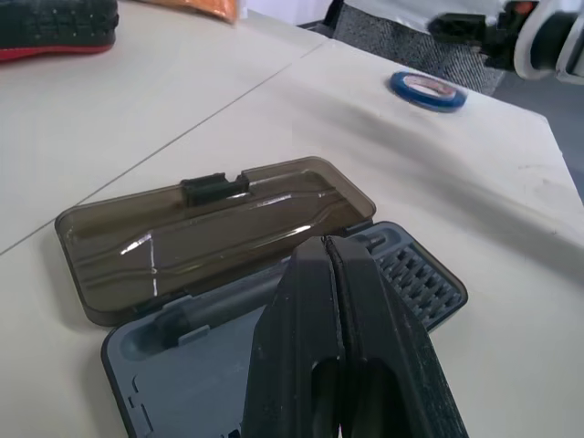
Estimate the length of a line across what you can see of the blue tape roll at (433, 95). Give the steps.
Actual size ~ 11.7 cm
Opposite edges: (390, 78), (462, 106)
Apparent size = sqrt((462 - 390)**2 + (106 - 78)**2) = 77 px
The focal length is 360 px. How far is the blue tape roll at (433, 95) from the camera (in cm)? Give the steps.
Distance from the camera = focal length * actual size / apparent size = 360 * 11.7 / 77 = 54.7 cm
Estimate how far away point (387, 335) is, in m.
0.061
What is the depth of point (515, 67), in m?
0.346
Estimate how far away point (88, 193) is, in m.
0.244
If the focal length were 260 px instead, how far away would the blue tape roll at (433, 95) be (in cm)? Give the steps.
Distance from the camera = focal length * actual size / apparent size = 260 * 11.7 / 77 = 39.5 cm
